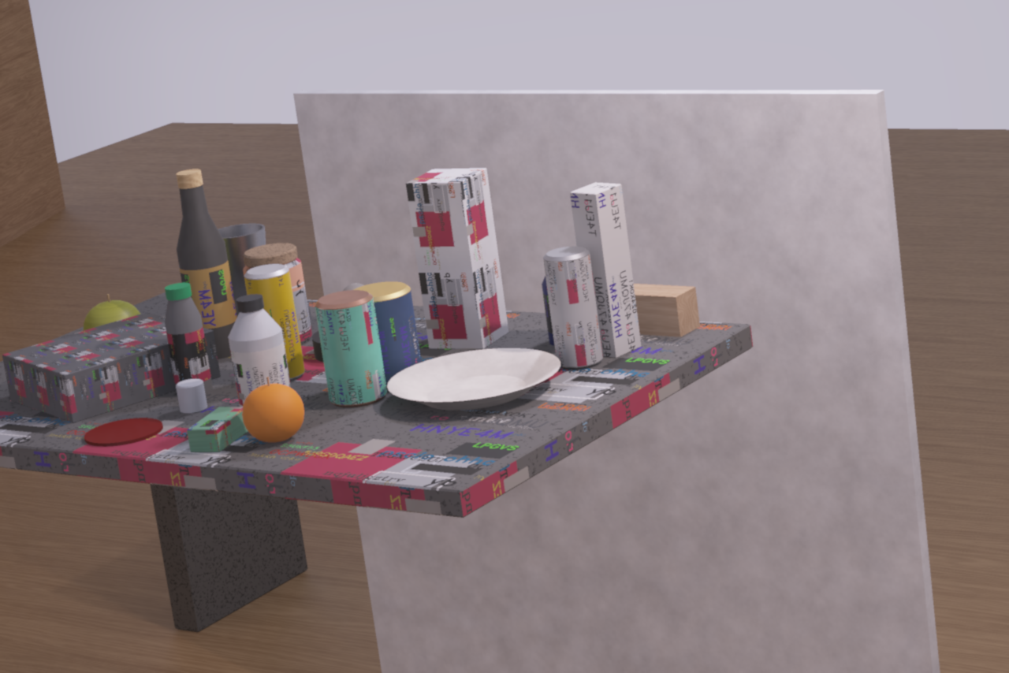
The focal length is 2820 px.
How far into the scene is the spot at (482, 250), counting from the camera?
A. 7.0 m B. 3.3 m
B
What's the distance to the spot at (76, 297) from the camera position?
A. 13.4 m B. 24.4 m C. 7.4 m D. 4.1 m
C
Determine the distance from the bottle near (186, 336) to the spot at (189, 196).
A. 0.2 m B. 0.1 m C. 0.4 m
A
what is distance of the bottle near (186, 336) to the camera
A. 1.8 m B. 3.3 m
B
